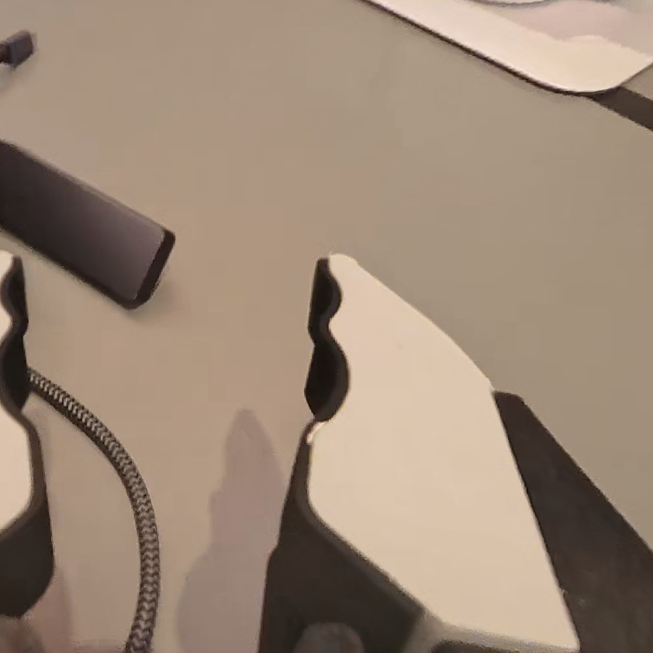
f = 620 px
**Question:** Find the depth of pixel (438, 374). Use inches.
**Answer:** about 4.0 inches

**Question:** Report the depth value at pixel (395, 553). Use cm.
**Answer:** about 7.3 centimeters

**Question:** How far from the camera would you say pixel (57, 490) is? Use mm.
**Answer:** about 194 millimeters

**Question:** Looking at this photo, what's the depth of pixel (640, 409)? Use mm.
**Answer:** about 253 millimeters

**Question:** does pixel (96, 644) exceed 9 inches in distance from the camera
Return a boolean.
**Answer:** false

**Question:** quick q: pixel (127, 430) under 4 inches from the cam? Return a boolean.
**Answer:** false

